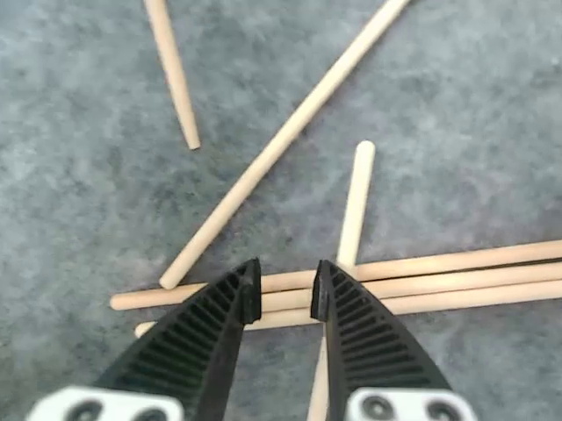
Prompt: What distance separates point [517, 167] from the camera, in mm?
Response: Looks like 141 millimetres.

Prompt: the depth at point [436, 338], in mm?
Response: Roughly 135 millimetres from the viewpoint.

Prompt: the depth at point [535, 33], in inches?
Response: I'd estimate 5.7 inches.

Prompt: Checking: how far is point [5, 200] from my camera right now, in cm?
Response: Maybe 14.0 centimetres.

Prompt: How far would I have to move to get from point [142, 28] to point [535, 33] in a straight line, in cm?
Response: Straight line: 14.3 centimetres.

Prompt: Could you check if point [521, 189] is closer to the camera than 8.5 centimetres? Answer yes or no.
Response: no

